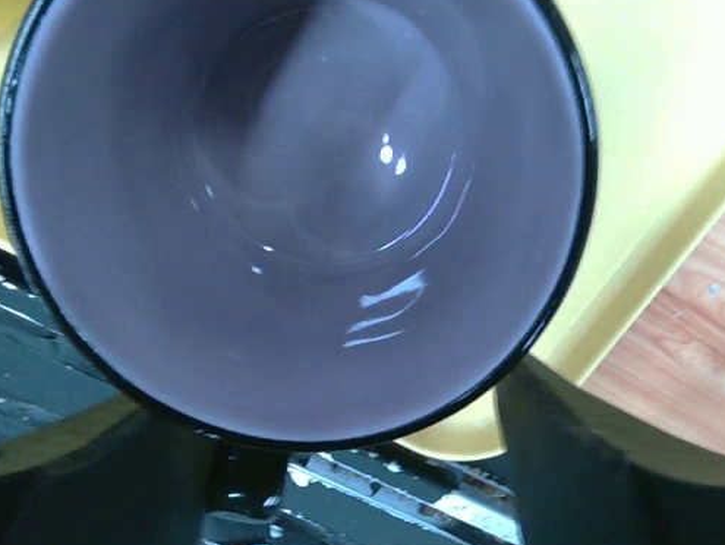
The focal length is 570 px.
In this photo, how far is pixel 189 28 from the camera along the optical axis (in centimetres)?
10.4

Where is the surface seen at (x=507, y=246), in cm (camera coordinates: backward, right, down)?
(-10.2, 2.6, -0.5)

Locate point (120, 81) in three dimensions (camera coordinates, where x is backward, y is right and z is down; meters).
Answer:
(-0.095, -0.039, -0.031)

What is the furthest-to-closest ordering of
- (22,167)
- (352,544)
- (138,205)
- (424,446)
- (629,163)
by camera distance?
(352,544), (424,446), (629,163), (138,205), (22,167)

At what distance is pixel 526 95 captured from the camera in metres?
0.09

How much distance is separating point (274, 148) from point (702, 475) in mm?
108

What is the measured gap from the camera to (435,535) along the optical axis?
0.22 metres

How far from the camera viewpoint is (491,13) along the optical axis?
84mm

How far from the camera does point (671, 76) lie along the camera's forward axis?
6.32 inches

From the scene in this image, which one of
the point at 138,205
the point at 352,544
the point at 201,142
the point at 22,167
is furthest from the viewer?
the point at 352,544

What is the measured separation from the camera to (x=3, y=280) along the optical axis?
0.18 metres

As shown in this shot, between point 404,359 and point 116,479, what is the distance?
0.168ft

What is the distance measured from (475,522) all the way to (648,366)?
0.09 meters

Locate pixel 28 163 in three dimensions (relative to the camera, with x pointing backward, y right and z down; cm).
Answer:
(-8.0, -4.6, -1.5)

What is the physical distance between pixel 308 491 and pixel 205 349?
13.0 cm

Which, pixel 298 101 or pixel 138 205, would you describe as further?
pixel 298 101

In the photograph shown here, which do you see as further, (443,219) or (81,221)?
(443,219)

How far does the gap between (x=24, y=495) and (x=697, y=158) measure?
185mm

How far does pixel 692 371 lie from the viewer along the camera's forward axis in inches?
7.83

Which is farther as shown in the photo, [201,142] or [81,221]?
[201,142]

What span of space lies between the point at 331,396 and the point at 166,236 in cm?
4.5

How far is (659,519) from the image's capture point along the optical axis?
0.195 feet

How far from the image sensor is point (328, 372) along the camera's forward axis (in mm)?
106
